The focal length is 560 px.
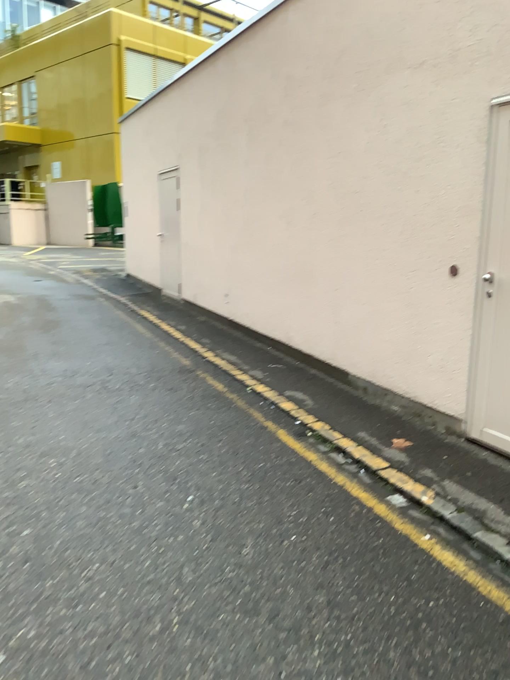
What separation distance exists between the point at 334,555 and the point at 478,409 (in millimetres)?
1593

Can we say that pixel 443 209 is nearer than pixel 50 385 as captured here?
Yes

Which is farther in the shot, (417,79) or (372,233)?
(372,233)

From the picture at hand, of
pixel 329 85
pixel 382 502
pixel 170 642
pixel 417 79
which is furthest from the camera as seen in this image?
pixel 329 85

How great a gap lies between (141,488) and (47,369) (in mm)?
2346

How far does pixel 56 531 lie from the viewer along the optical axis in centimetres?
258

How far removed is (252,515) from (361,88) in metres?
3.36

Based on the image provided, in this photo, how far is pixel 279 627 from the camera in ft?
6.74

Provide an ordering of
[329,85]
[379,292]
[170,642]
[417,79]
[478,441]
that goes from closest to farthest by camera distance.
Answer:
[170,642] < [478,441] < [417,79] < [379,292] < [329,85]

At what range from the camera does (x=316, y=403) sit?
4457 millimetres

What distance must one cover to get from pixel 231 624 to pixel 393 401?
8.68 feet

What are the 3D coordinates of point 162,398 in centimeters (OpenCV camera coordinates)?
(-73, 52, 449)

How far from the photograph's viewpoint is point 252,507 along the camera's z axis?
2.91 m

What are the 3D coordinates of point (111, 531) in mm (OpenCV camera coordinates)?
(-656, 916, 2602)

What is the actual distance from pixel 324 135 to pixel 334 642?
4.05 meters

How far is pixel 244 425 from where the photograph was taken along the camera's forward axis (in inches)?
159

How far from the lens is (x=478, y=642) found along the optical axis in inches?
80.1

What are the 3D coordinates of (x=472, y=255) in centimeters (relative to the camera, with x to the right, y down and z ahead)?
(136, -48, 350)

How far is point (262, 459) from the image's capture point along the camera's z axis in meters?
3.50

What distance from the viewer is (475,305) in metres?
3.51

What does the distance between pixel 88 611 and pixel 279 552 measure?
850mm

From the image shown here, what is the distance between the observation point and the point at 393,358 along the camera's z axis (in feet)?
14.0
